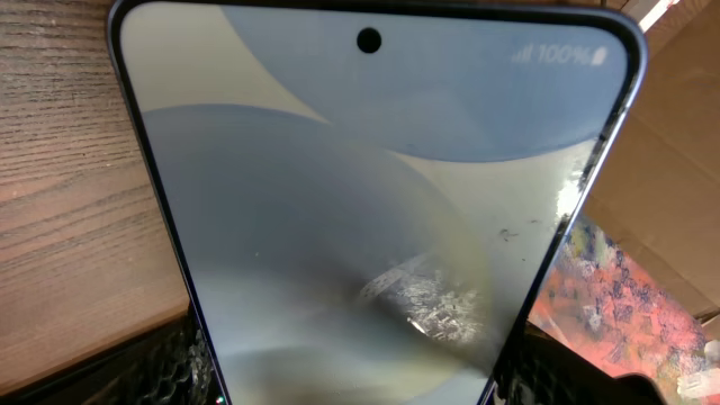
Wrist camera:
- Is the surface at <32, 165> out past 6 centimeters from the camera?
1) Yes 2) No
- 1
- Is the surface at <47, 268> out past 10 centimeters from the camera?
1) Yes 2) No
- 1
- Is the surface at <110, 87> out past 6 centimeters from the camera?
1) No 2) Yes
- 2
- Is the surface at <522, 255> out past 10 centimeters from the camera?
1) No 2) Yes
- 1
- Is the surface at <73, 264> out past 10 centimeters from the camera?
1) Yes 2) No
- 1
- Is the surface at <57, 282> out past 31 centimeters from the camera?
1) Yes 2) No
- 2
